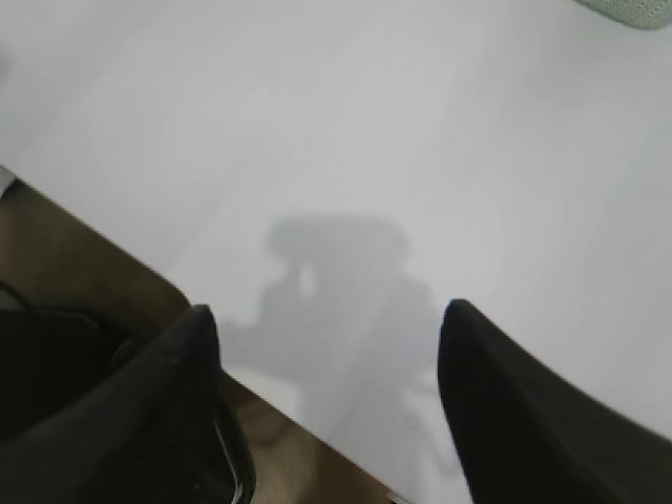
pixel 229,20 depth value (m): 0.375
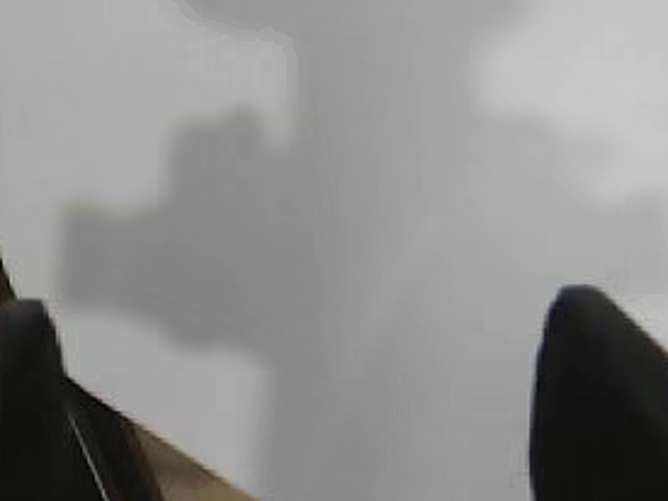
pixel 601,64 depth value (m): 0.307
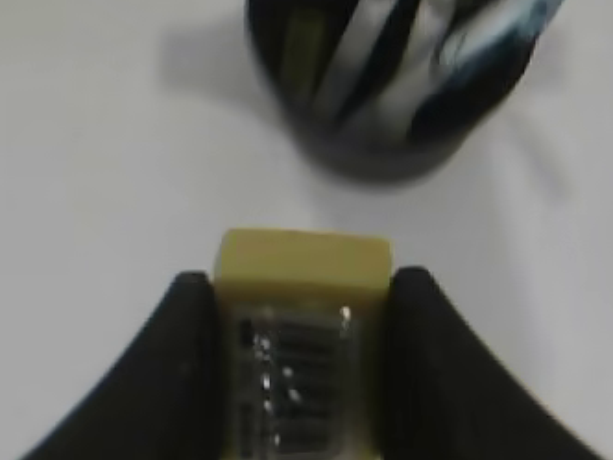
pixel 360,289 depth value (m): 0.106
